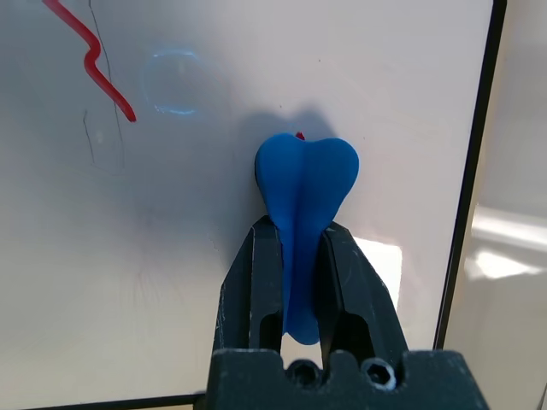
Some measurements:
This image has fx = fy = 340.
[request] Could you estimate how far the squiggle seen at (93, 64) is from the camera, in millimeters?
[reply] 115 millimeters
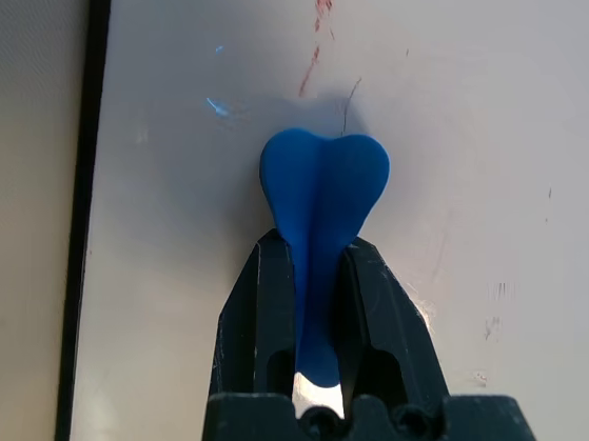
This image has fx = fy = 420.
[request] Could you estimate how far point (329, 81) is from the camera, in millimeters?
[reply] 132 millimeters
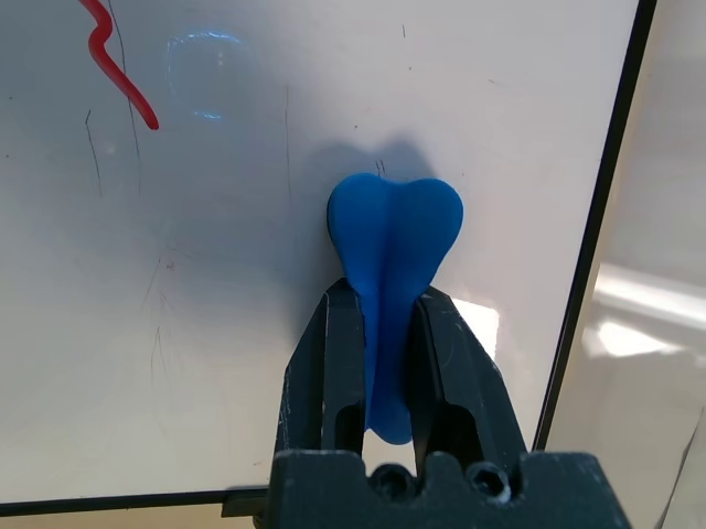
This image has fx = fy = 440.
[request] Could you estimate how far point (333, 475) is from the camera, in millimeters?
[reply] 58 millimeters
